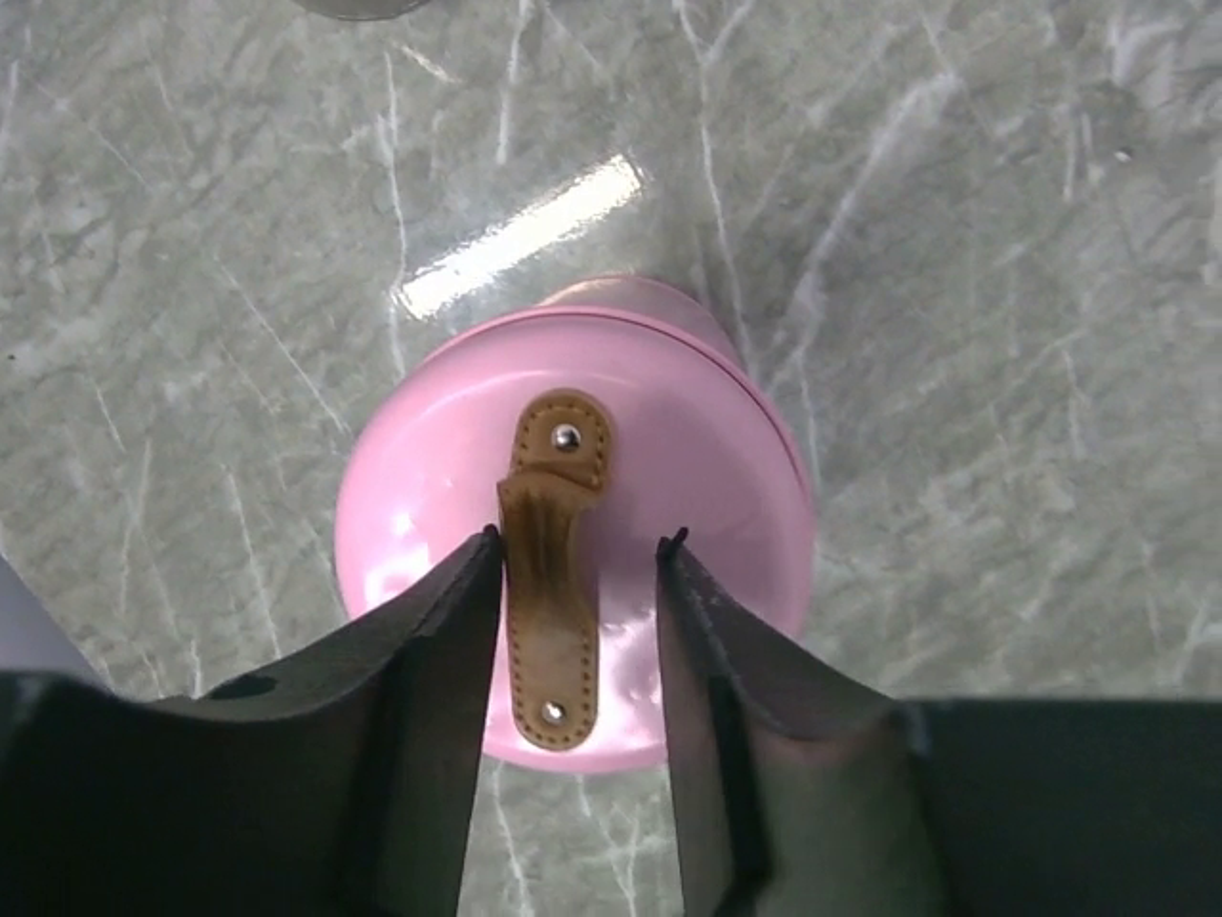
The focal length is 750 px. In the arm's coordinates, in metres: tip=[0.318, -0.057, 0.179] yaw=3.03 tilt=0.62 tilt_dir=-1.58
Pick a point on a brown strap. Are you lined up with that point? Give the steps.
Brown strap: at (556, 575)
Going straight down, the gripper lands at: (578, 552)
Gap right in the picture ≈ -0.005 m
Gap up in the picture ≈ -0.005 m
Picture right, in the arm's axes = (cos(yaw), sin(yaw)) = (cos(3.03), sin(3.03)) = (-0.994, 0.111)
Picture up, in the arm's axes = (-sin(yaw), cos(yaw)) = (-0.111, -0.994)
Move = gap right × picture right + gap up × picture up = -0.005 × (-0.994, 0.111) + (-0.005) × (-0.111, -0.994) = (0.006, 0.004) m
Target = tip + move = (0.318, -0.057) + (0.006, 0.004) = (0.324, -0.053) m
Length of the move = √(0.006² + 0.004²) = 0.007 m
Lined up (within 0.02 m)? 0.007 < 0.02, so yes
